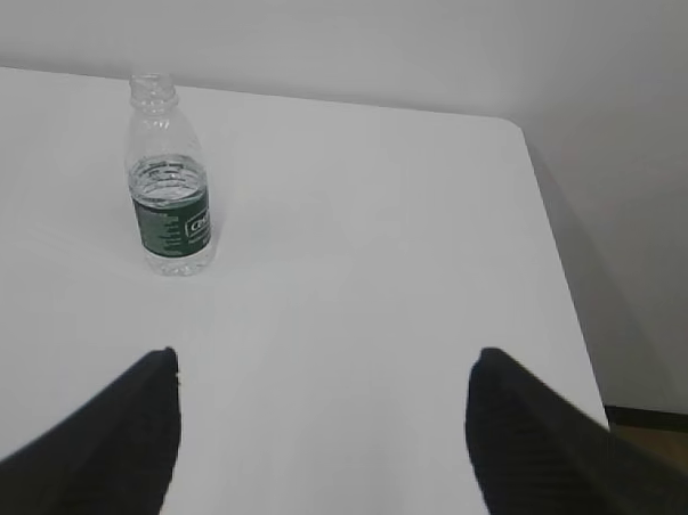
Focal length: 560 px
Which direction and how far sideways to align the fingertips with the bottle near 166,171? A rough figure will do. left by 11 cm
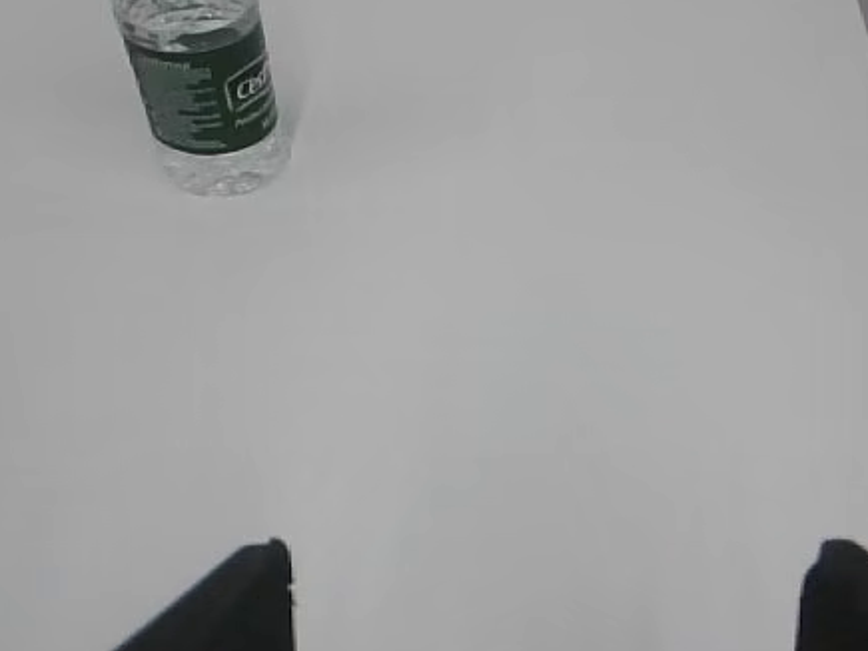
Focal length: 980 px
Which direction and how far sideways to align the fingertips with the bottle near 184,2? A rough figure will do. left by 14 cm
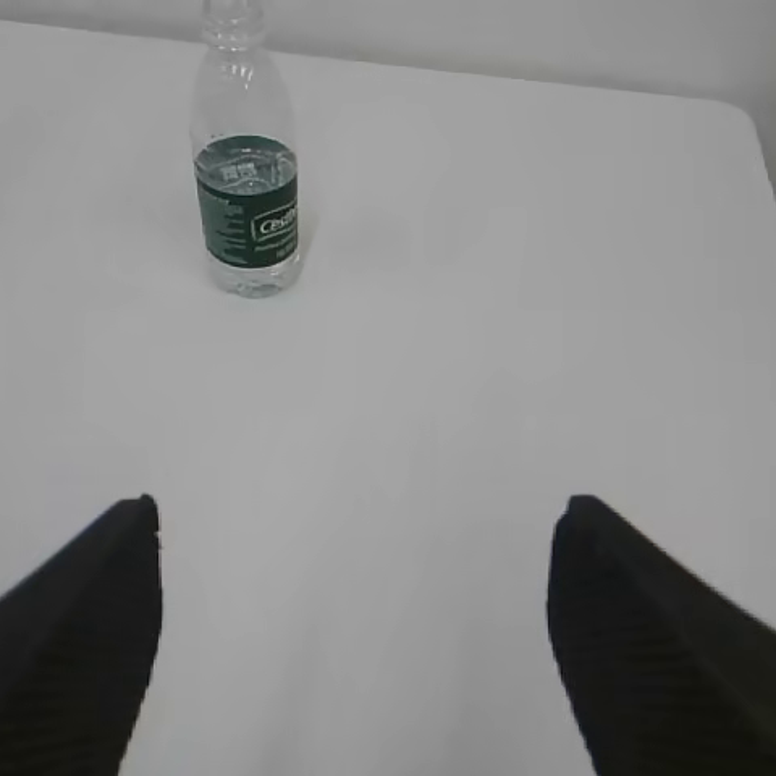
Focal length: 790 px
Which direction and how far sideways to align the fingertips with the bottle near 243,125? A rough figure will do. left by 5 cm
